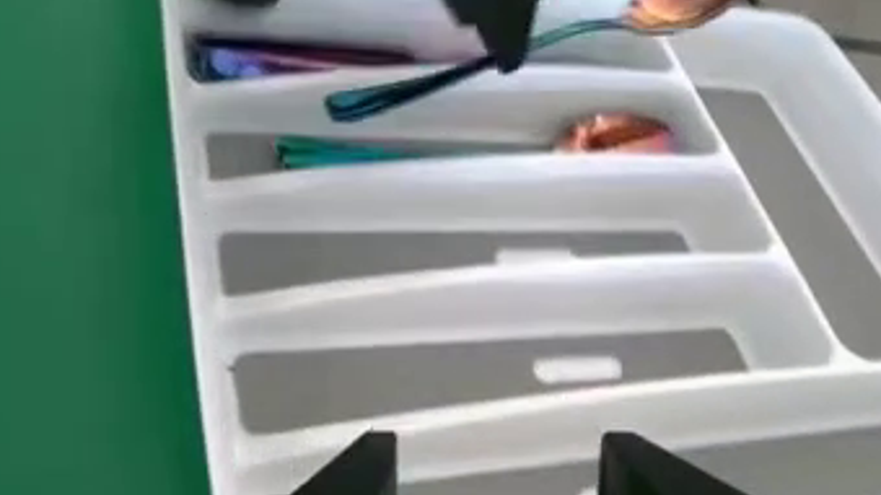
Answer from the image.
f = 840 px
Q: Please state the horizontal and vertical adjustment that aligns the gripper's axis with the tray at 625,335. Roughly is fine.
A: Shift 0.08 meters right and 0.09 meters down.
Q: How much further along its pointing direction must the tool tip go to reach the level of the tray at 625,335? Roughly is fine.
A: About 0.25 meters.
